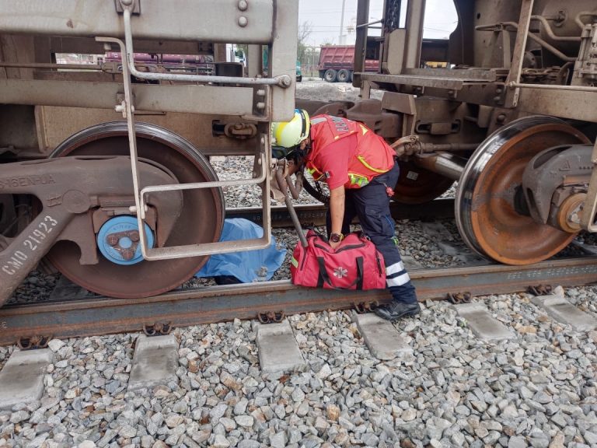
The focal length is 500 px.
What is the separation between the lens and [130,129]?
97.3 inches

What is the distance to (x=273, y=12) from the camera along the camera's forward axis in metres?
2.50

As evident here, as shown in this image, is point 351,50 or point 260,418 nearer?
point 260,418

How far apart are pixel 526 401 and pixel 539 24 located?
357cm

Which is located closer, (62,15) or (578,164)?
(62,15)

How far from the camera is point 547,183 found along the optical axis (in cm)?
364

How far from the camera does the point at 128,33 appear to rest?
7.48 ft

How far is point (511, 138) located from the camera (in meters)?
3.88

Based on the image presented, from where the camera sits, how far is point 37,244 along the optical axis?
9.69 feet

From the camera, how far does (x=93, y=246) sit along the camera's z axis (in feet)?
10.1

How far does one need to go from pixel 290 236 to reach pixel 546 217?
2.43 meters

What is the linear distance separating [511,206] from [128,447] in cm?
341

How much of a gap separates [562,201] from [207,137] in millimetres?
2794

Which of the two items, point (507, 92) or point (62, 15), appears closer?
point (62, 15)

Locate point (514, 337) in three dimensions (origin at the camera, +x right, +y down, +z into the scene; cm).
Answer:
(153, 80, 350)

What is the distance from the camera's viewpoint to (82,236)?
3055 mm

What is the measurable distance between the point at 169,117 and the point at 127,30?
1746mm

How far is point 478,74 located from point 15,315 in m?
4.00

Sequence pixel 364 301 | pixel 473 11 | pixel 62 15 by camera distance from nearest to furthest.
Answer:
pixel 62 15, pixel 364 301, pixel 473 11

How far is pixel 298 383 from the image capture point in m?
2.94

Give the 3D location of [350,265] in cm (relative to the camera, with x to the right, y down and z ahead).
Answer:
(37, 30, 357)

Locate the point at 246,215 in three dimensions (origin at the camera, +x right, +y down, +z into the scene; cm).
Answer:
(-55, -9, 525)

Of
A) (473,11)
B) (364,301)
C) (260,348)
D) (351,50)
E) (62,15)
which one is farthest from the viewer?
(351,50)
